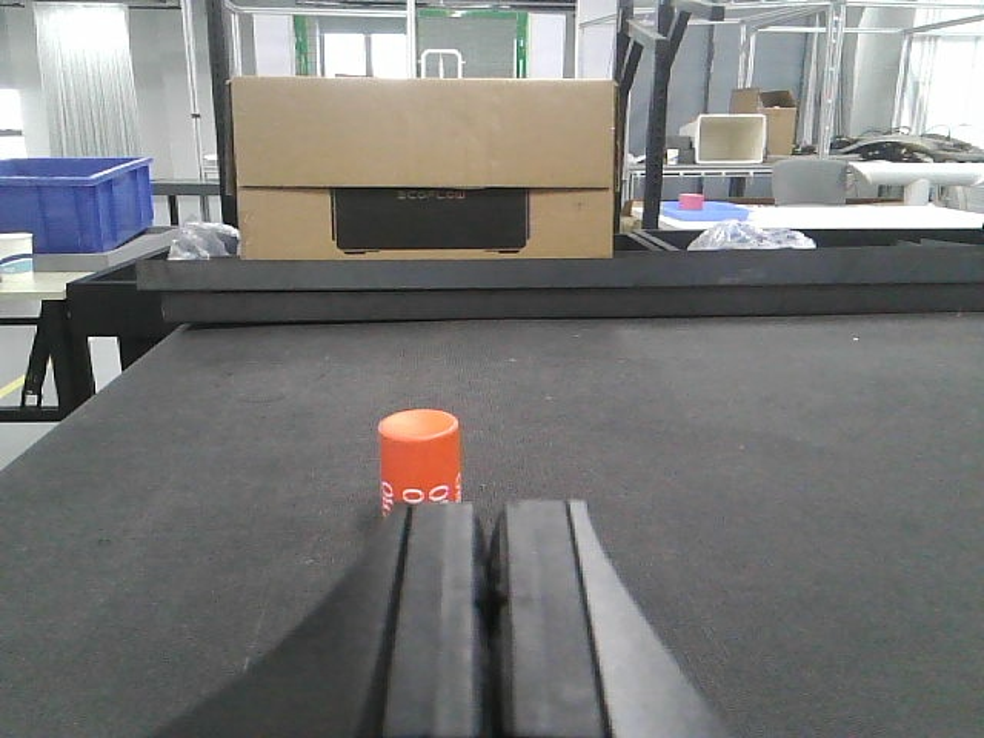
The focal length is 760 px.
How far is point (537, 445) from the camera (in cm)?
57.1
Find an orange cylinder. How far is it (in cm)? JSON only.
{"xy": [420, 460], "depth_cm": 40.6}
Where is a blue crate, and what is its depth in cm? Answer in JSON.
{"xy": [71, 199], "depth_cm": 132.8}
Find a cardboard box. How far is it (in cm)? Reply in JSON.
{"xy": [423, 171], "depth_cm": 88.5}
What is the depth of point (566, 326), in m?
0.888
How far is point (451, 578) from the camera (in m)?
0.088
